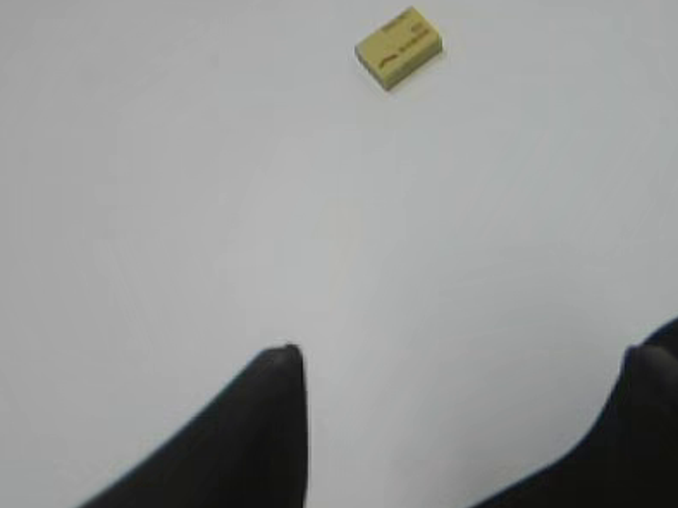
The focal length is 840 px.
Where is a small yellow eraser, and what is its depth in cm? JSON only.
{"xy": [406, 40], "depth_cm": 35.8}
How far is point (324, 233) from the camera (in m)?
0.34
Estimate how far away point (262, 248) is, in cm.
33.7
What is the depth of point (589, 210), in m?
0.34
